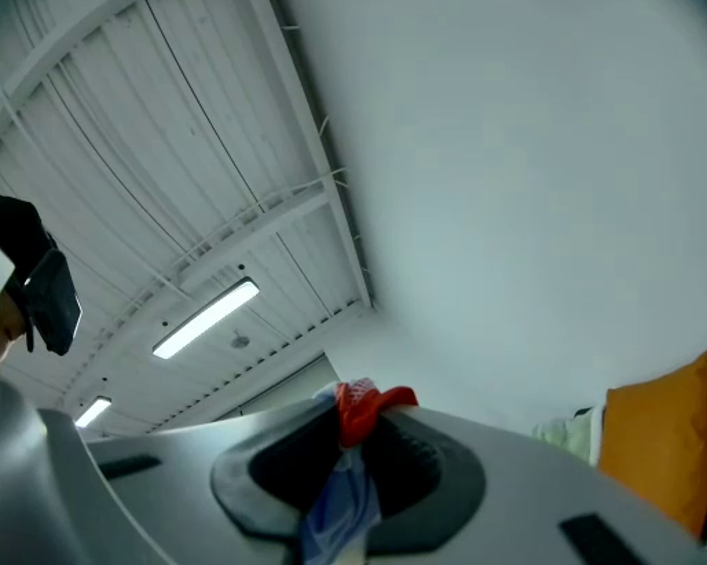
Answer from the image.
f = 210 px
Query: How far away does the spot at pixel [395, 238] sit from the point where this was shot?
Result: Somewhere near 4.2 feet.
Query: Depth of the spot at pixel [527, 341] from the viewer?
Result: It's 2.2 feet away.
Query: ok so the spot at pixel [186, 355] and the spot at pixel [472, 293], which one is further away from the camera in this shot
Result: The spot at pixel [186, 355] is the farther one.
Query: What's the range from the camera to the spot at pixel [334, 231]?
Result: I'd estimate 6.1 feet.
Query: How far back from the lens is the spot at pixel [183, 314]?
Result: The camera is 4.8 feet from the spot at pixel [183, 314].
